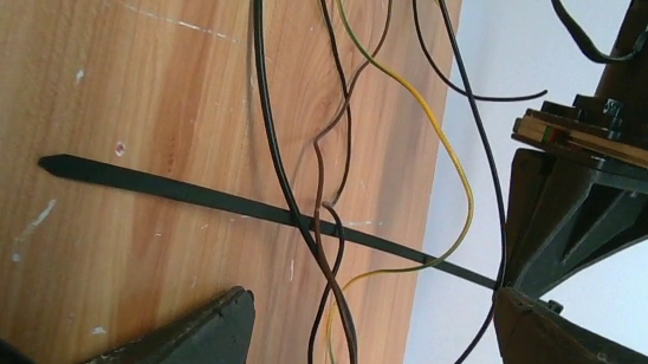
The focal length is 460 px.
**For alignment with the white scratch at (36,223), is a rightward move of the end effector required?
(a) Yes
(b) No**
b

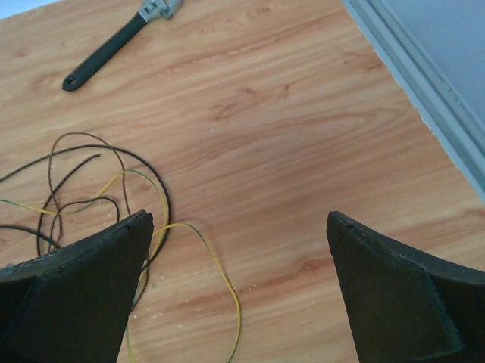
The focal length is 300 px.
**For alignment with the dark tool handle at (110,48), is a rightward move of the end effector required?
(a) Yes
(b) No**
b

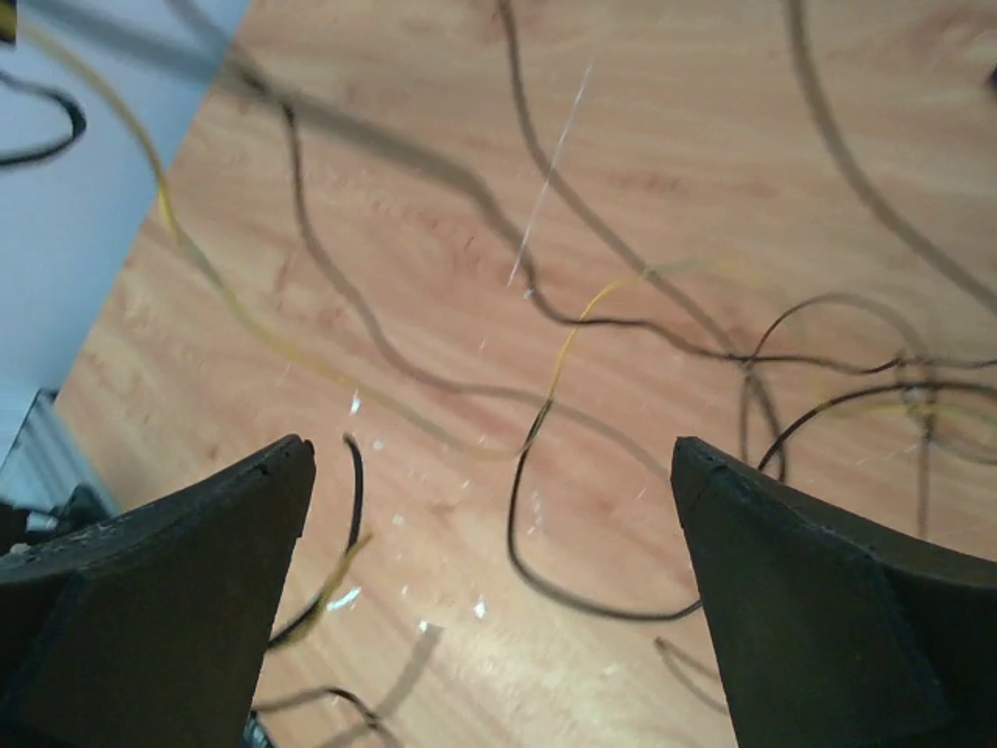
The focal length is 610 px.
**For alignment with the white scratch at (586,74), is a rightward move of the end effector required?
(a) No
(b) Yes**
b

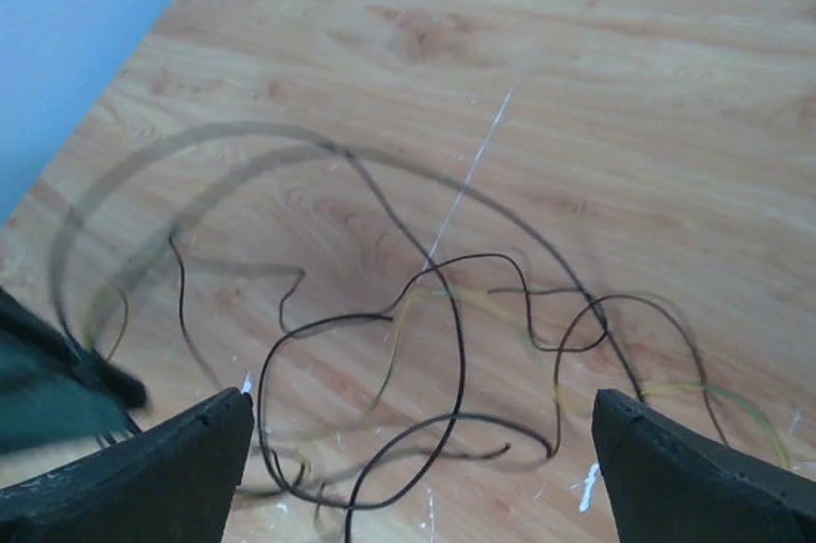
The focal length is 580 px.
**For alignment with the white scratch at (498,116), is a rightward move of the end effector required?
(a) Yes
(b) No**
a

